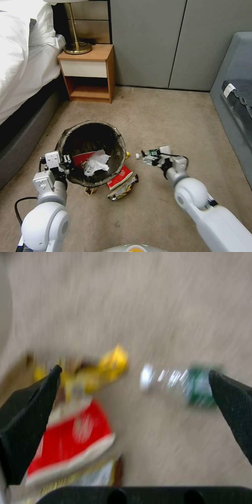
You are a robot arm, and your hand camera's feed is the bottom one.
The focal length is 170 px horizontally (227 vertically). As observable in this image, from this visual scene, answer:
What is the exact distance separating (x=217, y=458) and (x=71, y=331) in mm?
397

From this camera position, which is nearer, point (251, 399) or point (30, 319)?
point (251, 399)

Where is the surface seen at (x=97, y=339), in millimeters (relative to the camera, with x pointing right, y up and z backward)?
(-72, 71, -427)

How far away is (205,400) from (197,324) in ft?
0.442

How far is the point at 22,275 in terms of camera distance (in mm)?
555

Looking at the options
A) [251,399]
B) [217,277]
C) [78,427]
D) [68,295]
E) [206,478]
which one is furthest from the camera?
[68,295]

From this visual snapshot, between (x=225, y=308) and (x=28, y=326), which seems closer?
(x=225, y=308)

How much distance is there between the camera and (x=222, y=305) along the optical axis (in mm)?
368

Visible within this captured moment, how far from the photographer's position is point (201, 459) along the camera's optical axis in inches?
9.71

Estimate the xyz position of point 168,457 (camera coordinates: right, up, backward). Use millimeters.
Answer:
(63, -89, -257)

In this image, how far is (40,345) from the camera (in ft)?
1.492

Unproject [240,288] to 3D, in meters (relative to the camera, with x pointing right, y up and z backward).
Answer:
(0.256, 0.151, -0.385)

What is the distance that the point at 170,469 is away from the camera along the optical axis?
0.247 m

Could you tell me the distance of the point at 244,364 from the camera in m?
0.303

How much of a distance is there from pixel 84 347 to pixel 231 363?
319mm

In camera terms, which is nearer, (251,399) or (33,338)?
(251,399)

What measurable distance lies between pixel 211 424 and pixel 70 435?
24.5cm

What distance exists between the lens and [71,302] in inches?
19.73

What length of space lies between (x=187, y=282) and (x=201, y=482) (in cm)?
33.3

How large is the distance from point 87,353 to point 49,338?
129mm

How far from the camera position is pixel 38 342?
0.459 m

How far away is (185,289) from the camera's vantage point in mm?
401

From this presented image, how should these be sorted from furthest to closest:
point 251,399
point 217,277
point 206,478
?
point 217,277 > point 206,478 > point 251,399
